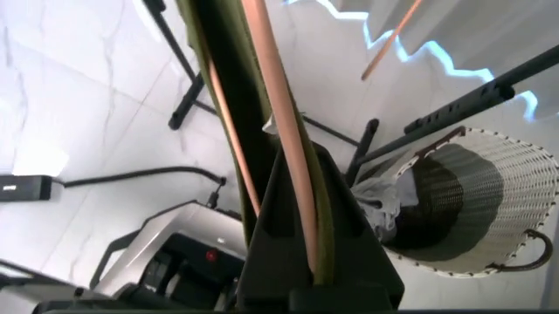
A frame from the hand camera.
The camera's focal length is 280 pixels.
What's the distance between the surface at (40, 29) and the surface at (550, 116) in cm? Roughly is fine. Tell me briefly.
About 219 centimetres apart.
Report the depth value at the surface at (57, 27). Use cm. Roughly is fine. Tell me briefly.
Looks like 119 centimetres.
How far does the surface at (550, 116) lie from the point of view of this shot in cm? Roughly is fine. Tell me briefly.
117 centimetres or so.
